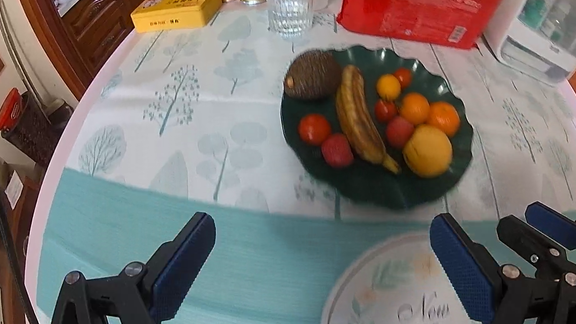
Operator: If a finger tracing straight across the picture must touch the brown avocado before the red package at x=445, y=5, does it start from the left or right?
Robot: left
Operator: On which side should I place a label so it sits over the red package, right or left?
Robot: right
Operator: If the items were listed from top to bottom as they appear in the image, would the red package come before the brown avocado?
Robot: yes
